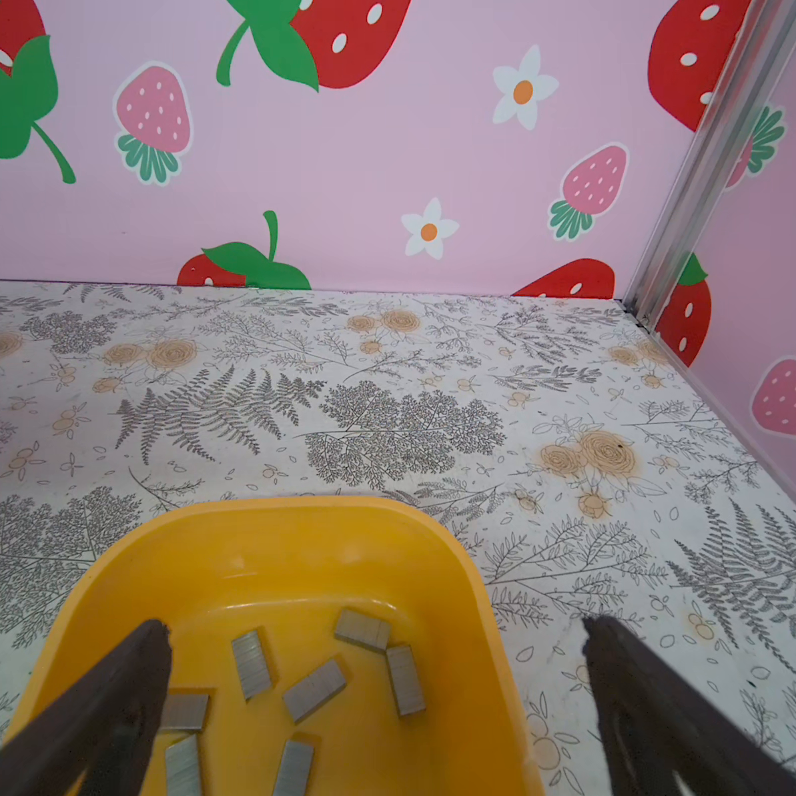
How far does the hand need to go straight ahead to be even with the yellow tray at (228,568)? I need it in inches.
It's 3.9 inches.

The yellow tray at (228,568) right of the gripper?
No.

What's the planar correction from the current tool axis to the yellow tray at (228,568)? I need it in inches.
Go 2.8 inches left and 3.4 inches down.

